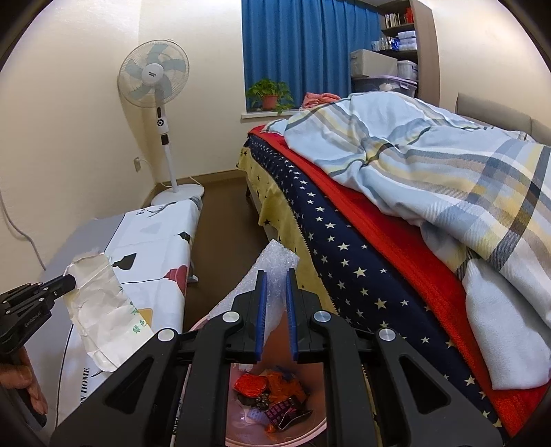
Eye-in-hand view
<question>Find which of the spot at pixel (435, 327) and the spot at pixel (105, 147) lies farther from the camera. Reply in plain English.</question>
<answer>I'd go with the spot at pixel (105, 147).</answer>
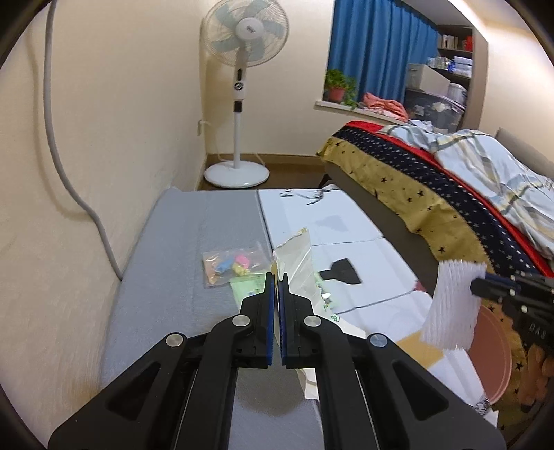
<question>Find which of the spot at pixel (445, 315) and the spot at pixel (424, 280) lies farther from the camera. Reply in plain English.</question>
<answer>I'd go with the spot at pixel (424, 280).</answer>
